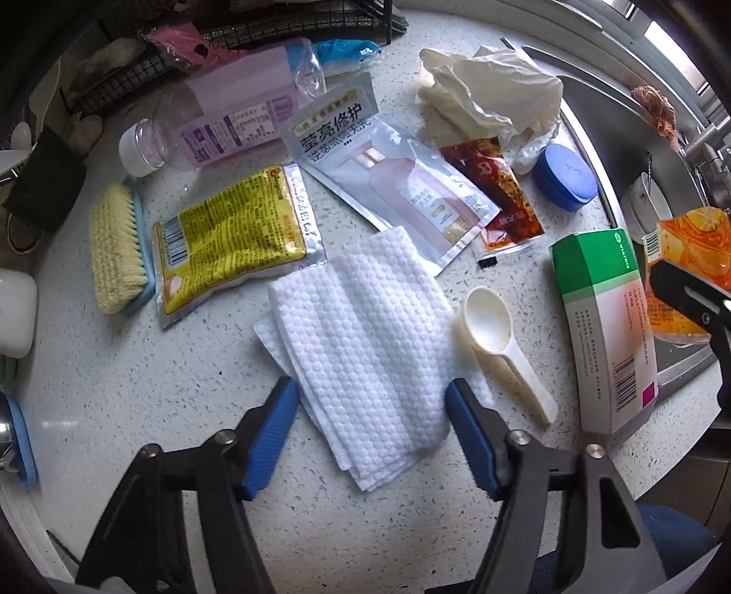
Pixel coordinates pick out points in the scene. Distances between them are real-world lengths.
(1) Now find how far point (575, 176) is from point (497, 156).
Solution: 56 mm
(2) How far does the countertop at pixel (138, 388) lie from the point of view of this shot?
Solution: 116 mm
